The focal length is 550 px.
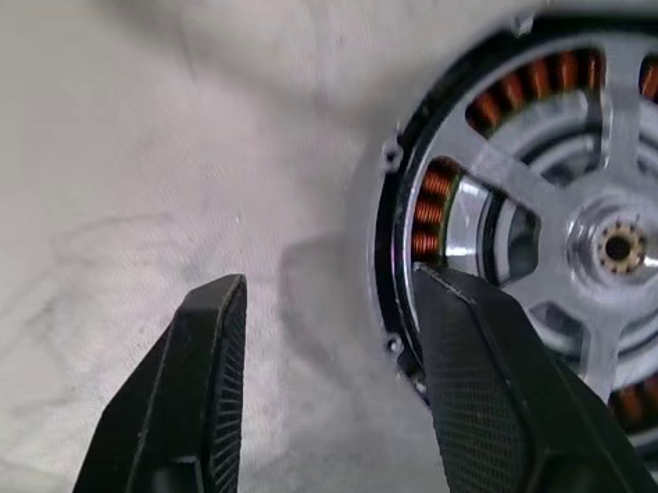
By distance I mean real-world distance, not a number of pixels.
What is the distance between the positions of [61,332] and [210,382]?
0.07 meters

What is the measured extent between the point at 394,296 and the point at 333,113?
1.74 inches

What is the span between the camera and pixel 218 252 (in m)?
0.13

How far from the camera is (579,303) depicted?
0.12 meters

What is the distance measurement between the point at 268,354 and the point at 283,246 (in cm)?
2.5

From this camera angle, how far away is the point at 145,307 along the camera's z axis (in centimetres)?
12.6

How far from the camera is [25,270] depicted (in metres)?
0.12

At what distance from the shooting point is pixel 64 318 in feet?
0.41

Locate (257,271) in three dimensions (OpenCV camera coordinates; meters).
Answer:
(-0.017, 0.006, 0.127)

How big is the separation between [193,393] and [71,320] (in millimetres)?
74

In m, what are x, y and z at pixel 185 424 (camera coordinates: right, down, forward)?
(-0.016, 0.020, 0.061)

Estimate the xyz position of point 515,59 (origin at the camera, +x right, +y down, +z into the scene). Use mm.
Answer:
(38, -38, 115)

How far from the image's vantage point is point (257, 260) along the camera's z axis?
127mm

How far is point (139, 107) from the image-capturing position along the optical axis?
4.85 inches

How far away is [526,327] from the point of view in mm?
75

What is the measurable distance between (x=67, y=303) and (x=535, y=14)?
4.72 inches

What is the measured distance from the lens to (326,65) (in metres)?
0.13
